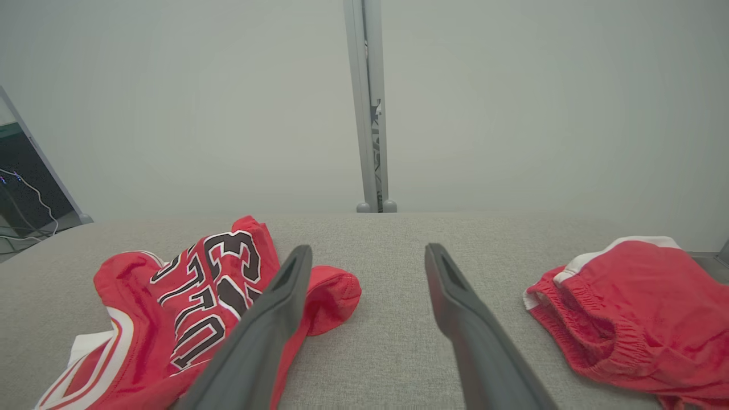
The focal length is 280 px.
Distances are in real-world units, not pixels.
Query: distance point (492, 57) and point (461, 183)
No need to be exact.
Result: roughly 0.29 m
Query: What is the depth value of point (461, 183)? No need to be exact.
Result: roughly 0.73 m
Query: What distance is point (524, 66) from the camera at? No need to be exact.
Result: roughly 0.57 m
